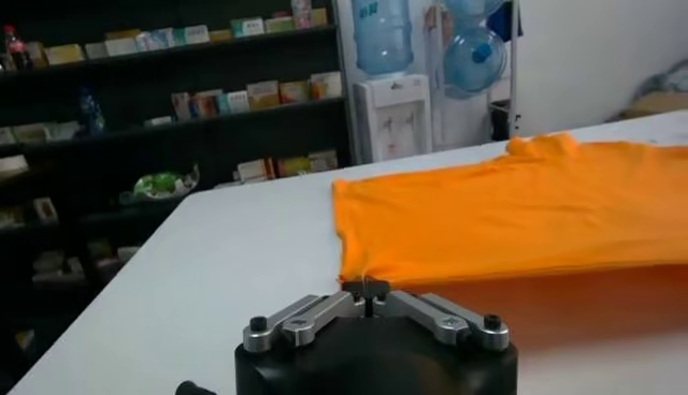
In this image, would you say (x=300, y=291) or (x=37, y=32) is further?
(x=37, y=32)

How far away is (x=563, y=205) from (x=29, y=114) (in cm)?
229.6

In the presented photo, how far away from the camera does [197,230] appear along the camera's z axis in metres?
0.549

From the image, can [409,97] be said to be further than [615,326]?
Yes

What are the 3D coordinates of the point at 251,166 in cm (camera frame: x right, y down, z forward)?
(-50.4, -17.7, 184.7)

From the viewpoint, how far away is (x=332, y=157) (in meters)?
1.894

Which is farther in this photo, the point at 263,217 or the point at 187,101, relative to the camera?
the point at 187,101

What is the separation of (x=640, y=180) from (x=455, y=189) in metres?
0.240

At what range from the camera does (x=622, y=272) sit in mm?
317

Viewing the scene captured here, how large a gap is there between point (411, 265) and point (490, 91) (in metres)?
1.866

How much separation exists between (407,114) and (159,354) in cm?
148.2

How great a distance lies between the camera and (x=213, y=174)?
1934mm

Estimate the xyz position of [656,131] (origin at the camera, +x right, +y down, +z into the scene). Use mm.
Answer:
(586, -131, 663)

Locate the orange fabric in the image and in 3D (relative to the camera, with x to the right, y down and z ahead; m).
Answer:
(516,216), at (0.206, 0.019, 0.429)

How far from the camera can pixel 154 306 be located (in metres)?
0.374

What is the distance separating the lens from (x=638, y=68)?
6.747ft

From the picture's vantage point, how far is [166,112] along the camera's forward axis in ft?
5.947

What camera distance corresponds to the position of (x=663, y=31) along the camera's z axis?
1997 mm
